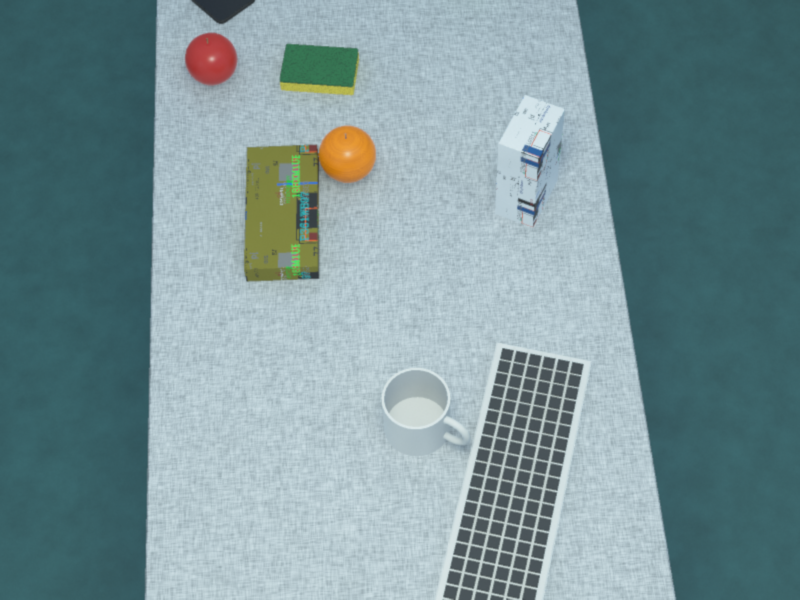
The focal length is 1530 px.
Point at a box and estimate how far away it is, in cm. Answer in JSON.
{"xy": [282, 213], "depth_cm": 215.4}
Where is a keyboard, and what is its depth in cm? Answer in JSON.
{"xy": [515, 477], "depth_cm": 196.0}
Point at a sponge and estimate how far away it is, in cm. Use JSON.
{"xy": [319, 69], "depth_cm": 229.5}
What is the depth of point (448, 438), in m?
1.981
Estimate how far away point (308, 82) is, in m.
2.284
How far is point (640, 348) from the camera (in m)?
2.993
